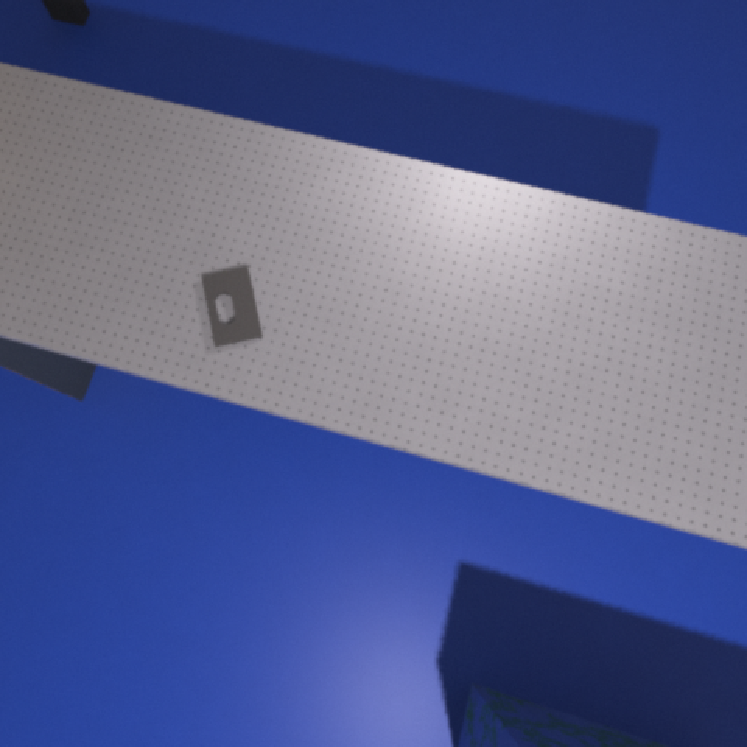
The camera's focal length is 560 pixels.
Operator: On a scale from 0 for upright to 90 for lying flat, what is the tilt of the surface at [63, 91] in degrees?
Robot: 90
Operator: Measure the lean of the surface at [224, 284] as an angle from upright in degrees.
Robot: 88
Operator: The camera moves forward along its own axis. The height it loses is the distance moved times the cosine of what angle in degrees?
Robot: 15
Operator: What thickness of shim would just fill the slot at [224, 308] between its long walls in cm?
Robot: 3.0
